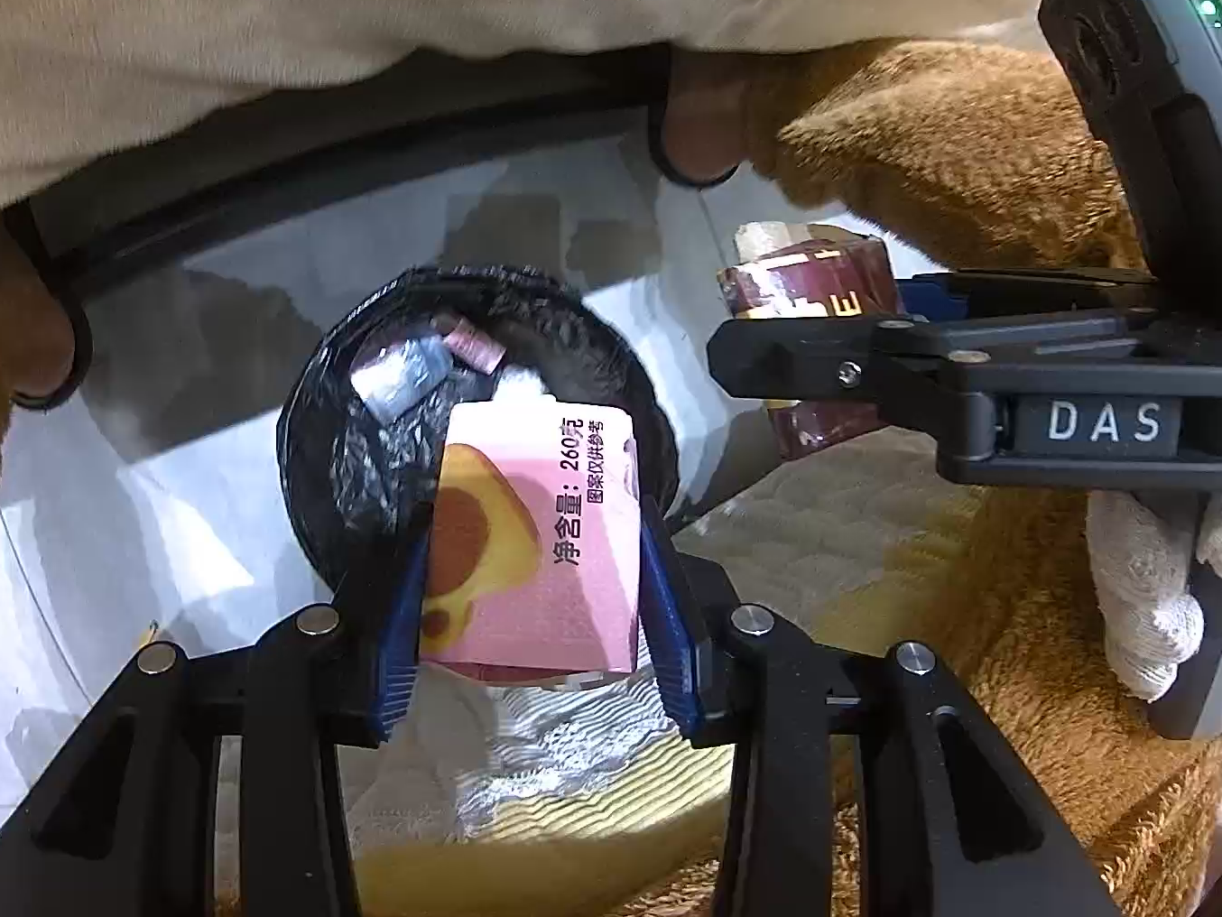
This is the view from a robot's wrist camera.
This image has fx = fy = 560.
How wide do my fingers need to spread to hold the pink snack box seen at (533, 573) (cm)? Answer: roughly 3.9 centimeters
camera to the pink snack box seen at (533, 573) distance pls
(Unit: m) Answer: It's 0.097 meters away.
